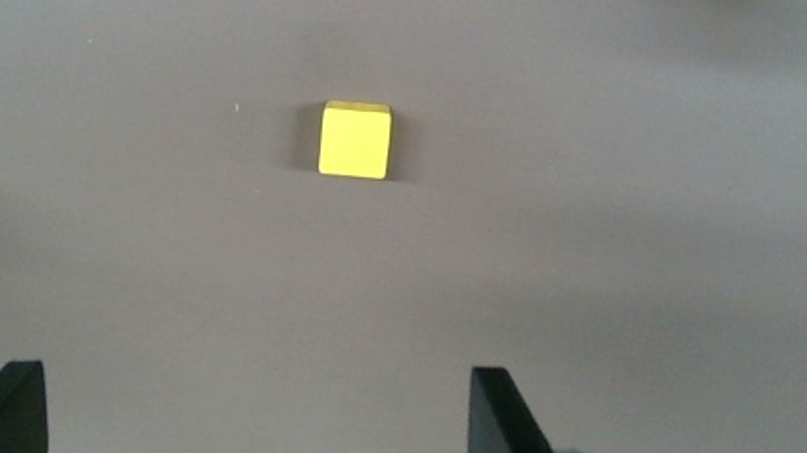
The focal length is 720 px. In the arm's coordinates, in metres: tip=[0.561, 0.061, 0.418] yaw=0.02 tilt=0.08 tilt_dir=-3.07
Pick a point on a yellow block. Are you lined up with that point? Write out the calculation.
Yellow block: at (355, 129)
Going straight down, the gripper lands at: (334, 141)
Error right in the picture ≈ 0.015 m
Error up in the picture ≈ 0.010 m
Picture right, in the arm's axes = (cos(yaw), sin(yaw)) = (cos(0.02), sin(0.02)) = (1.000, 0.020)
Picture up, in the arm's axes = (-sin(yaw), cos(yaw)) = (-0.020, 1.000)
Move = error right × picture right + error up × picture up = 0.015 × (1.000, 0.020) + 0.010 × (-0.020, 1.000) = (0.015, 0.010) m
New position = tip + move = (0.561, 0.061) + (0.015, 0.010) = (0.576, 0.071) m
Distance to move = √(0.015² + 0.010²) = 0.018 m
Lined up (within 0.02 m)? 0.018 < 0.02, so yes
